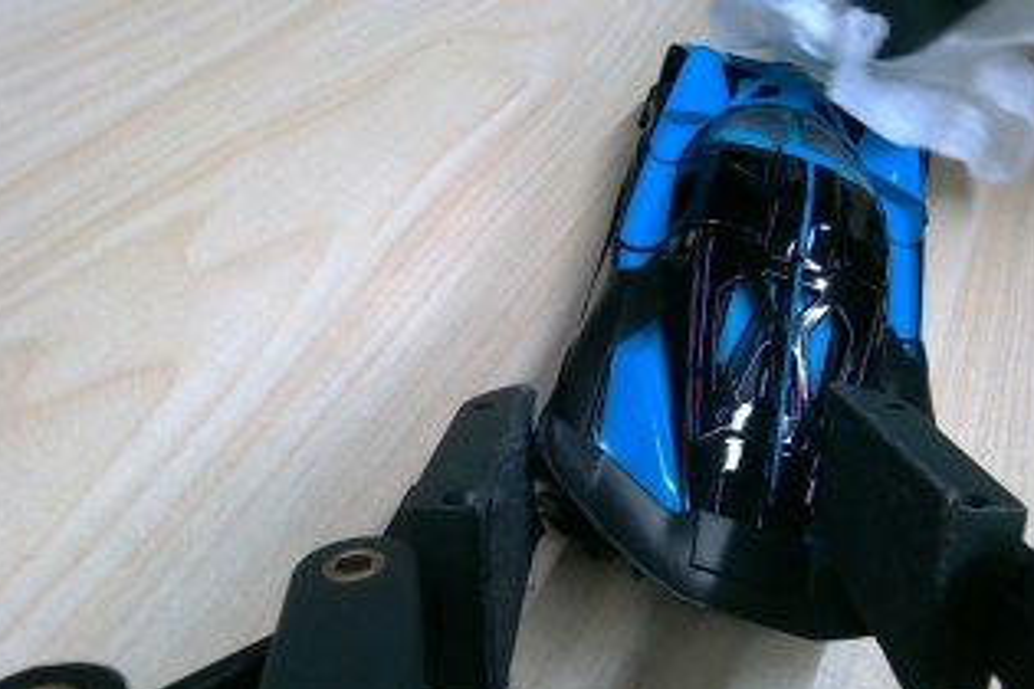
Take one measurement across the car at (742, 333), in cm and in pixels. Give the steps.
Actual span ≈ 5.5 cm
Edges: (597, 285), (927, 395)
Span in pixels = √((927 - 597)² + (395 - 285)²) = 348 px
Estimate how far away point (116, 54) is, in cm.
16.4
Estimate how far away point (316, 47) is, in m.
0.179
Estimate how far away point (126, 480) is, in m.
0.116
